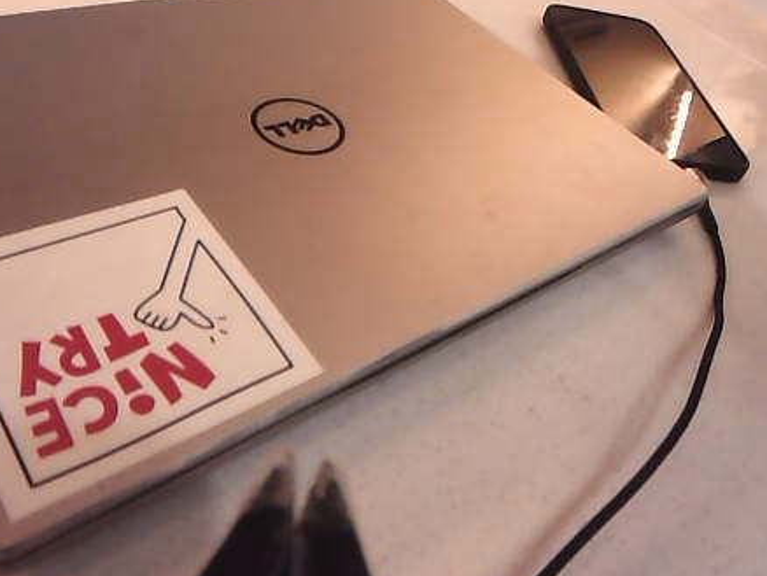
Which is closer to the gripper's fingertips, the red-lettered white sticker or the phone?
The red-lettered white sticker
State the lateral offset of the laptop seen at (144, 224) with respect to the gripper tips. No need to be exact. Say it as you would aloud.
Left seven centimetres
Please estimate how far the laptop lies ahead of the gripper tips along its pointing axis. No need to be exact. Say it as you would aloud.
Sixteen centimetres
